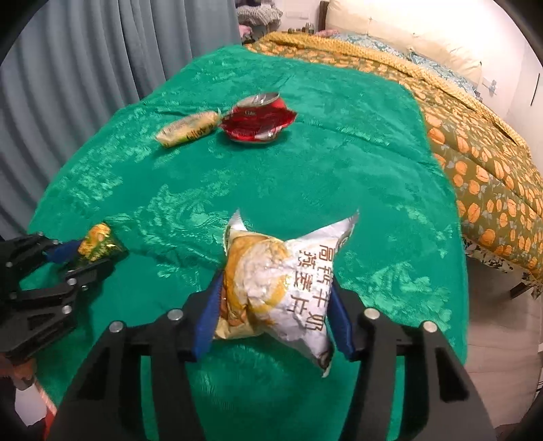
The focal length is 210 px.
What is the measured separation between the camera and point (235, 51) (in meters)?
0.51

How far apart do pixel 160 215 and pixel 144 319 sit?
0.329 feet

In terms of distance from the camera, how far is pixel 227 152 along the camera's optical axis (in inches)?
9.31

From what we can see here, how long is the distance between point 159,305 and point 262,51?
85.5cm

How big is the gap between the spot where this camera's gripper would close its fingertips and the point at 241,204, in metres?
0.09

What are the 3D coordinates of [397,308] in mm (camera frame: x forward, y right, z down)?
(131, 98, 66)

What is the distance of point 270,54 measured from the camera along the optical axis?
58.3cm

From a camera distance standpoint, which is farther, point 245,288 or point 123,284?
point 123,284

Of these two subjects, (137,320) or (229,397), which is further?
(137,320)

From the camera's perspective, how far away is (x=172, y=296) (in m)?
0.14

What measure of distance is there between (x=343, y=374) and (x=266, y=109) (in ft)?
0.84

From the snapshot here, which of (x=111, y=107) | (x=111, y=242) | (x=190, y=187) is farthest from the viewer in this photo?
(x=111, y=107)

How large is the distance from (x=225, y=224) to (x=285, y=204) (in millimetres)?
57

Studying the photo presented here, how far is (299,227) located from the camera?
6.95 inches

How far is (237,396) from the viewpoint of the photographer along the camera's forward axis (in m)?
0.10

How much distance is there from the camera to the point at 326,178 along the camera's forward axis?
21.2cm

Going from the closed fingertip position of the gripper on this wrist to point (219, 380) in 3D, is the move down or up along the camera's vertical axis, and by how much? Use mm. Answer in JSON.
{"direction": "down", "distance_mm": 66}

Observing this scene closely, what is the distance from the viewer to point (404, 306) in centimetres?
13.1

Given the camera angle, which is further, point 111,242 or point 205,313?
point 111,242

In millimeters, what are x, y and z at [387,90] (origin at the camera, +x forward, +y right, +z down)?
(385, 293, -339)

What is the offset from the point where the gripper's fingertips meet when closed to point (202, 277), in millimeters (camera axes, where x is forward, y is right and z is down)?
(19, -53, 4)

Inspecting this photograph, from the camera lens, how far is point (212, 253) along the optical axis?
160 millimetres

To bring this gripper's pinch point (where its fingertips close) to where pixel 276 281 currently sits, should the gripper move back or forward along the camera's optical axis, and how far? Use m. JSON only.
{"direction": "back", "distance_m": 0.031}

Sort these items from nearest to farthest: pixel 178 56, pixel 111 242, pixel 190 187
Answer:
pixel 111 242 → pixel 190 187 → pixel 178 56

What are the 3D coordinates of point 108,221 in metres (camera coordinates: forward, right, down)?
(0.178, -0.179, -0.003)

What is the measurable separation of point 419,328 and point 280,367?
9.0 centimetres

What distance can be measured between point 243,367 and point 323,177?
0.19 meters
